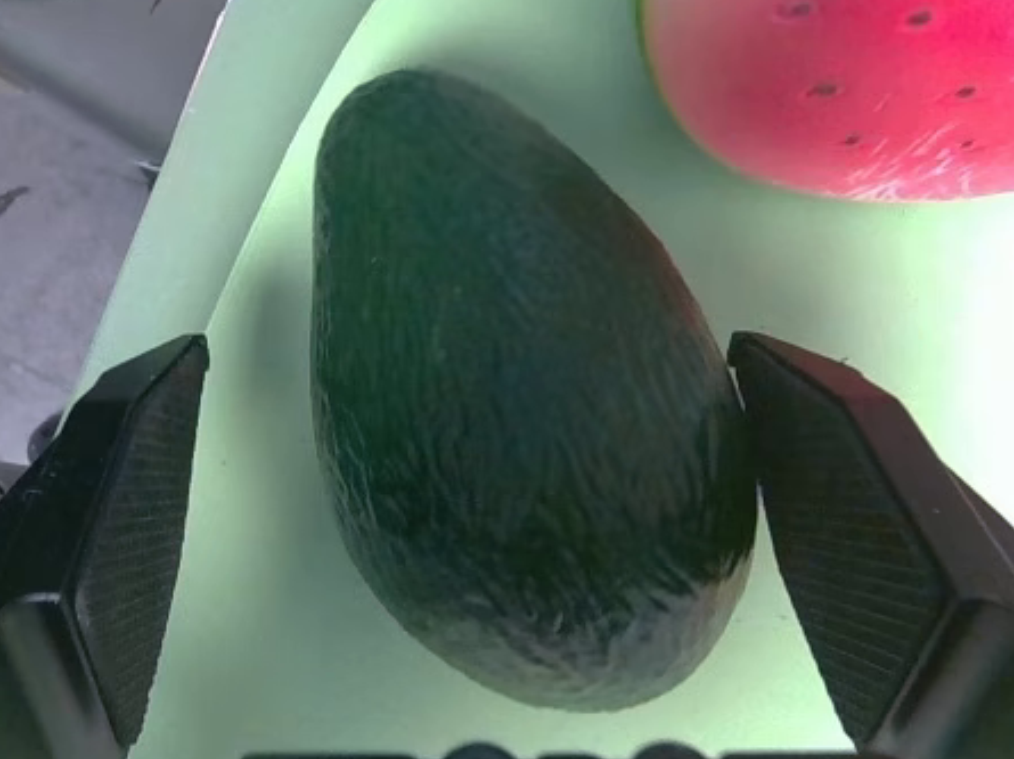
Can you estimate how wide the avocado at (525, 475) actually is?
~5.4 cm
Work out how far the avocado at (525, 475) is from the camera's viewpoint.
~10.4 cm
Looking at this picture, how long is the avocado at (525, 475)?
~8.4 cm
